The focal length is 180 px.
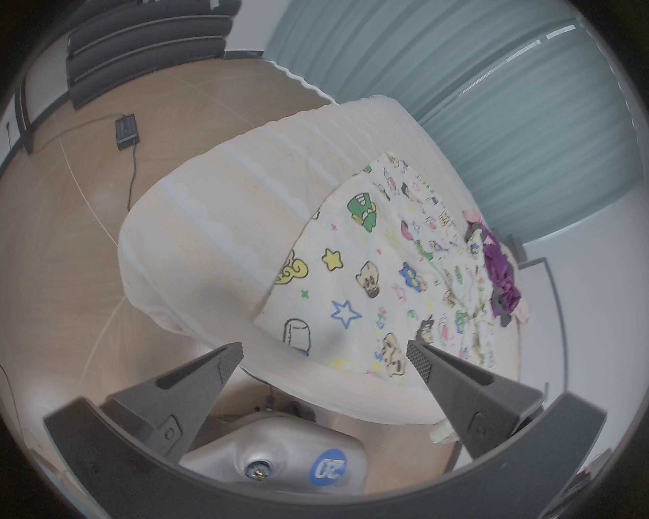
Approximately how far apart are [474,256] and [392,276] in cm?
43.6

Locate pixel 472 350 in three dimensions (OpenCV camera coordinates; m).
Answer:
(0.335, 0.205, 0.292)

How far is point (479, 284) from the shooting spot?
41.3cm

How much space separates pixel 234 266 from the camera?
125 millimetres

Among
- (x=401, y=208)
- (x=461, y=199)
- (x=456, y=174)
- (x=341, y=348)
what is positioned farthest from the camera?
(x=456, y=174)

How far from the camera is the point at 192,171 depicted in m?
0.133

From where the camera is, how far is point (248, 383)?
0.454m

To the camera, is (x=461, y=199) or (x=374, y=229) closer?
(x=374, y=229)

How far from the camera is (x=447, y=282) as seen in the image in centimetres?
28.9

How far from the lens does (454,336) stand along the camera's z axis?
0.261 meters

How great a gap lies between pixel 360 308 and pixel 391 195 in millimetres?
219

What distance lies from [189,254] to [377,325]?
0.182 metres

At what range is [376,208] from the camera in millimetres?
219

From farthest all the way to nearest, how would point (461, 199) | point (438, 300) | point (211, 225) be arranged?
point (461, 199)
point (438, 300)
point (211, 225)

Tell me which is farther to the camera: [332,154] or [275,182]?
[332,154]

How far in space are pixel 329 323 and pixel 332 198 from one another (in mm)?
139

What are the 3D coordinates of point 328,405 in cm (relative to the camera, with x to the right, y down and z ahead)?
(0.4, 14.7, 14.5)

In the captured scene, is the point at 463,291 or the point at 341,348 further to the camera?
the point at 463,291

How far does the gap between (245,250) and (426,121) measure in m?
1.724

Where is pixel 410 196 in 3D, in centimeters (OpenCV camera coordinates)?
(18.3, -13.4, 33.5)

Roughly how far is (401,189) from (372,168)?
0.080m

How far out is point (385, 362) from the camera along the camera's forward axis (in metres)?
0.165

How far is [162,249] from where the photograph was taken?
106 millimetres
